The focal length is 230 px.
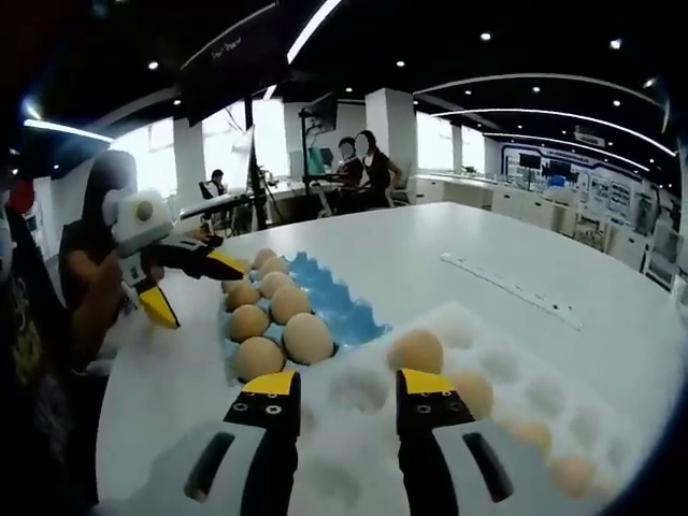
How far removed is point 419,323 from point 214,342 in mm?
228

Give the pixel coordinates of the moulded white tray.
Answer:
(516, 392)

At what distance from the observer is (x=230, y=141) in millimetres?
3566

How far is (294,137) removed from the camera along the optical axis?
3989 mm

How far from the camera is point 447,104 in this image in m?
4.141

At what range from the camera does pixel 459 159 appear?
17.673ft

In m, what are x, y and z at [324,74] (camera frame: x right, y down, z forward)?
(-0.429, -3.375, 2.904)

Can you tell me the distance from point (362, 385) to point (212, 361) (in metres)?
0.164

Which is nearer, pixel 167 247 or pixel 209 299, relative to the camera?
pixel 167 247

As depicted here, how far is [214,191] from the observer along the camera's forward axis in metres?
2.057

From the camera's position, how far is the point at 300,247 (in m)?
0.499

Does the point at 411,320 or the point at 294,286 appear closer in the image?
the point at 294,286

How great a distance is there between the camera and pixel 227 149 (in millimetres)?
3599

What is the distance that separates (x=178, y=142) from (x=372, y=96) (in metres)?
3.973

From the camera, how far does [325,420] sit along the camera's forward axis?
0.387 feet

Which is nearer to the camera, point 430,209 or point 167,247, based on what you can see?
point 167,247

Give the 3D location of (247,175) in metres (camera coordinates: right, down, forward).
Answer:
(-0.334, -0.301, 0.657)

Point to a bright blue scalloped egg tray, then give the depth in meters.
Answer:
(346, 313), 0.233 meters

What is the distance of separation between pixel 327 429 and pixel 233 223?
2346 mm
